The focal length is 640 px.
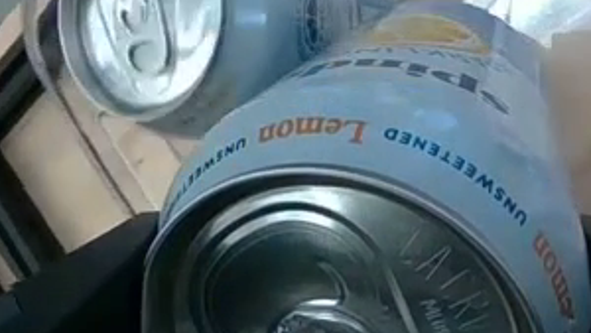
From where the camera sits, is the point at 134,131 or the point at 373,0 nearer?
the point at 373,0

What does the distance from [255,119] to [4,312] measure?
3.8 centimetres

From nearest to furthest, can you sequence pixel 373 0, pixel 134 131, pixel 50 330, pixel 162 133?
pixel 50 330, pixel 162 133, pixel 373 0, pixel 134 131

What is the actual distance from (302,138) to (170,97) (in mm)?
84

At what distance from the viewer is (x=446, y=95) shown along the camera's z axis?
0.087m

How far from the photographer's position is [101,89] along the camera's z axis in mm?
166

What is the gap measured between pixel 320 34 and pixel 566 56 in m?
0.118

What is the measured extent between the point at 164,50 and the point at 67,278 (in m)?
0.087

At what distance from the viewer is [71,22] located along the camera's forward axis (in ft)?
0.554

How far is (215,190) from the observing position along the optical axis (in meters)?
0.079

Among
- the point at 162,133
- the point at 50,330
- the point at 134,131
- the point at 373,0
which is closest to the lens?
the point at 50,330

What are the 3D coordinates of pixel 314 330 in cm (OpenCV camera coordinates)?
(0.2, 2.0, 8.1)

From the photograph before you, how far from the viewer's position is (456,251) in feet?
0.239

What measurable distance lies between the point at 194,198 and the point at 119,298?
0.017 m

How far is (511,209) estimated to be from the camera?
0.077m

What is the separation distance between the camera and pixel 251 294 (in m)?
0.084

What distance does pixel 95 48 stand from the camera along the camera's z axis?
0.546 ft

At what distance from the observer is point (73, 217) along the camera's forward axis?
0.350 meters

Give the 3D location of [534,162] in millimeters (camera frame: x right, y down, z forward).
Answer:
(33, -1, 86)

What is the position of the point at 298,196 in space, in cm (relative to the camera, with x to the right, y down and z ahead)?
(0.0, 0.3, 7.7)

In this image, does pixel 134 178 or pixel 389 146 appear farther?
pixel 134 178

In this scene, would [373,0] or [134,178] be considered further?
[134,178]

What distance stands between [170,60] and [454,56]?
0.076 metres
